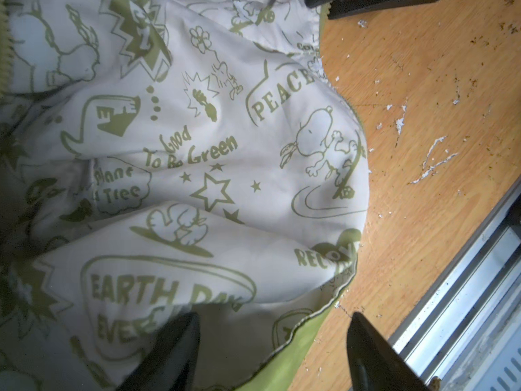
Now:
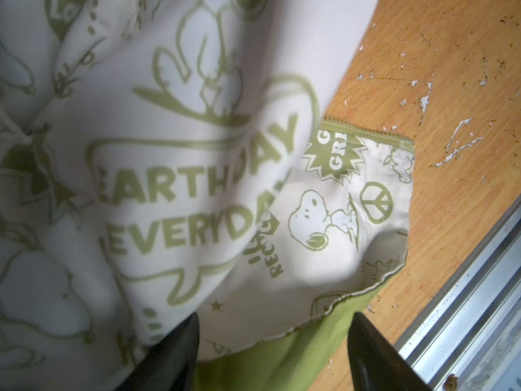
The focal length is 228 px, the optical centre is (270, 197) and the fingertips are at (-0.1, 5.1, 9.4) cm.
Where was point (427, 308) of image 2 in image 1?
[409, 316]
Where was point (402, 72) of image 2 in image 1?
[377, 98]
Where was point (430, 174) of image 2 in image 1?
[407, 191]
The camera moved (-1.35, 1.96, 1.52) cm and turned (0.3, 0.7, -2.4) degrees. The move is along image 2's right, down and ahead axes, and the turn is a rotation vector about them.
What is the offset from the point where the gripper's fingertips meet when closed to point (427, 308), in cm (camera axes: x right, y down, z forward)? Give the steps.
In image 1: (409, 316)
Lens distortion: small
Corrected for the turn = (409, 316) rotated by (-0.3, -0.7, 2.4) degrees = (401, 322)
Parallax in x = 401 - 427 = -26 px
Pixels from centre = 401 - 270 = 131 px
Depth = (focal length * move right - pixels from centre * move ahead) / parallax = (228 * (-1.35) - 131 * 1.52) / (-26) = (-307.8 - 199.12) / (-26) = -506.92 / (-26) = 19.5 cm
Right of the camera: about 13.4 cm
Down from the camera: about 8.9 cm
From the fingertips = (right, down, depth) - fingertips = (13.4, 8.9, 19.5) - (-0.1, 5.1, 9.4) = (13.5, 3.8, 10.1) cm
Is that point where the fingertips would close? no
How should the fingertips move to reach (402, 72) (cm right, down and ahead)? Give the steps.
In image 1: (377, 98)
Lens distortion: small
Corrected for the turn = (377, 98) rotated by (-0.3, -0.7, 2.4) degrees = (377, 104)
Parallax in y = 104 - 72 = 32 px
Pixels from centre = 104 - 197 = -93 px
Depth = (focal length * move down - pixels from centre * move ahead) / parallax = (228 * 1.96 - (-93) * 1.52) / 32 = (446.88 - (-141.36)) / 32 = 588.24 / 32 = 18.4 cm
Right of the camera: about 10.6 cm
Down from the camera: about -9.5 cm
From the fingertips = (right, down, depth) - fingertips = (10.6, -9.5, 18.4) - (-0.1, 5.1, 9.4) = (10.7, -14.6, 9.0) cm
Is that point where the fingertips would close? no
